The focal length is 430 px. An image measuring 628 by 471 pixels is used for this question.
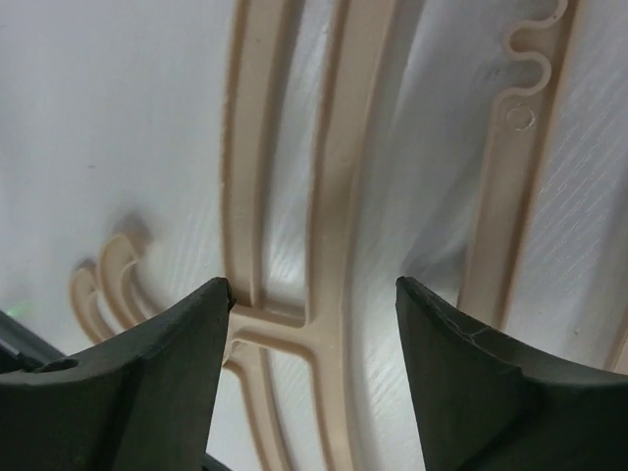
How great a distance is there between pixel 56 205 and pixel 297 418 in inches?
6.49

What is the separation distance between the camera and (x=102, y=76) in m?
0.162

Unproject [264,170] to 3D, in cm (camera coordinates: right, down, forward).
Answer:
(-1.8, -2.3, 15.2)

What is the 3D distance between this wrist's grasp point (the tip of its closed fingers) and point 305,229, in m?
0.021

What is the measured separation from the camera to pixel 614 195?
0.362ft

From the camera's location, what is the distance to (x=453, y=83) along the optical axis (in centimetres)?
11.3

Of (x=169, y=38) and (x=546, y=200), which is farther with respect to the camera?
(x=169, y=38)

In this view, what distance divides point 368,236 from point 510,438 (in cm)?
9.1

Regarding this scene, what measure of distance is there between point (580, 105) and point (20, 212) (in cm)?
26.2

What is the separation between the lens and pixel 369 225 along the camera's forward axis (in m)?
0.145

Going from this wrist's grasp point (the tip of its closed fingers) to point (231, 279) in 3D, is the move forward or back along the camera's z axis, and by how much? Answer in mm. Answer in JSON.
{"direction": "forward", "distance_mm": 37}

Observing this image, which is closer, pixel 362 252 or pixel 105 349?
pixel 105 349

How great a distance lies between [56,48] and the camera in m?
0.165

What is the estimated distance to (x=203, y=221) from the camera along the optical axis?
6.97 inches

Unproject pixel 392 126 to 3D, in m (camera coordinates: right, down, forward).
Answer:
(0.023, -0.032, 0.126)

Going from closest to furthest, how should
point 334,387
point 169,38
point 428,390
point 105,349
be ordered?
1. point 105,349
2. point 428,390
3. point 169,38
4. point 334,387

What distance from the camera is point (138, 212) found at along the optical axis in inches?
7.54

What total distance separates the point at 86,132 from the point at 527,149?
0.556 feet

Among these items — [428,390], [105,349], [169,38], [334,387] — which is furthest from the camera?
[334,387]

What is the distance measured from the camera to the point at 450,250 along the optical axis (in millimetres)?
137

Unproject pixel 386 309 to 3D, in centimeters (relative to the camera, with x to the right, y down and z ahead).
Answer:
(2.7, 2.8, 16.0)

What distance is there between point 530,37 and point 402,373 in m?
0.127

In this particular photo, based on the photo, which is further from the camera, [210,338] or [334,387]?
[334,387]

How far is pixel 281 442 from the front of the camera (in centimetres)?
23.7

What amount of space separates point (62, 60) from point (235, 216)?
0.092 metres

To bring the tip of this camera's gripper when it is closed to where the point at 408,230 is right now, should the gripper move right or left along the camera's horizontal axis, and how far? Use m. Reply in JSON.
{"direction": "right", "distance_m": 0.032}

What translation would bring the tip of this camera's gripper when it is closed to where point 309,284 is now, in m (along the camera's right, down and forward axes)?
(-0.001, 0.002, 0.018)
